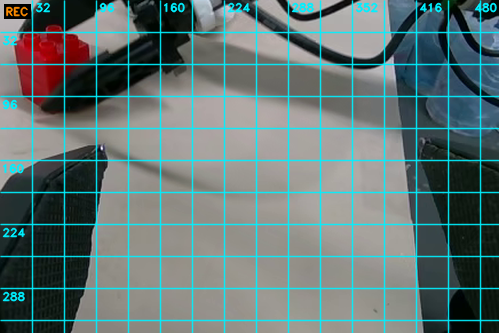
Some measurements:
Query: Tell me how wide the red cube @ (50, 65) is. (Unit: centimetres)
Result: 4.1
